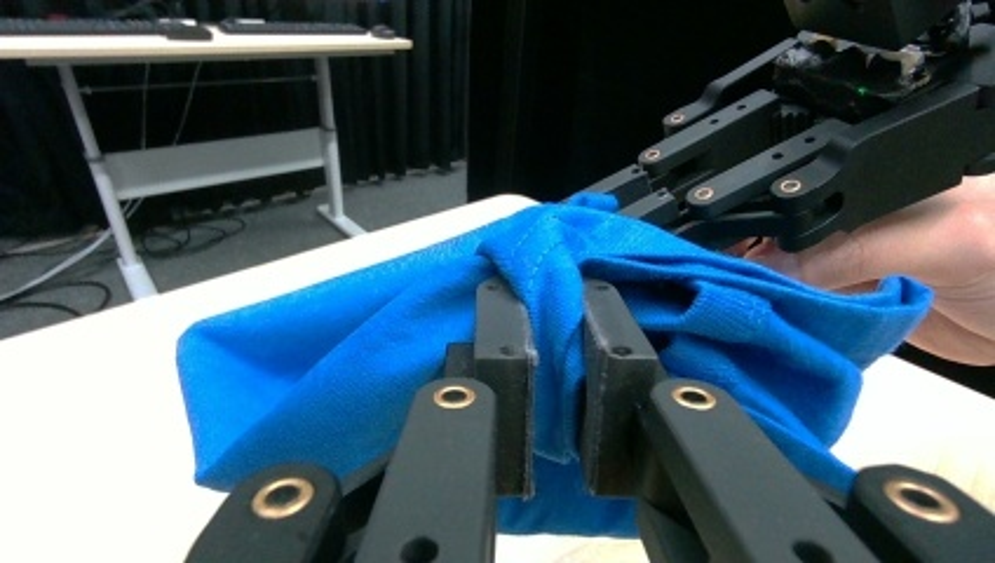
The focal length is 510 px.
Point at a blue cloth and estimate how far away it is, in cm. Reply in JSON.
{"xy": [766, 329], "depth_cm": 9.0}
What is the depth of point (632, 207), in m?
0.153
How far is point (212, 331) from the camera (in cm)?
15.5
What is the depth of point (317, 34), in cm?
162.5
